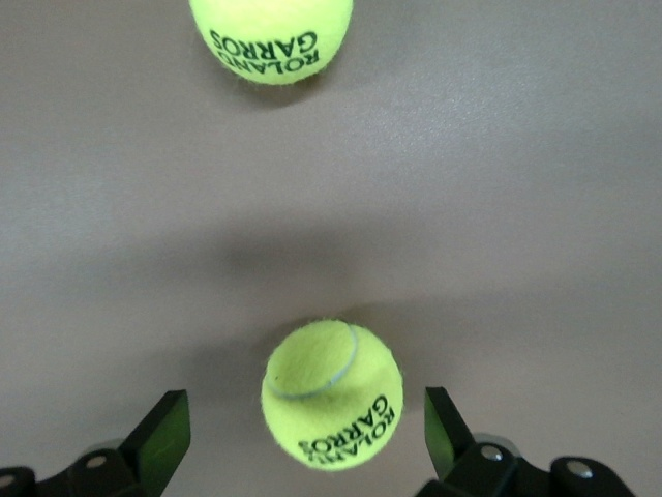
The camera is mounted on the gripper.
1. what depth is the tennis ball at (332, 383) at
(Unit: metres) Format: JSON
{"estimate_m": 0.165}
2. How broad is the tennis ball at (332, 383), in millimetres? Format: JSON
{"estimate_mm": 64}
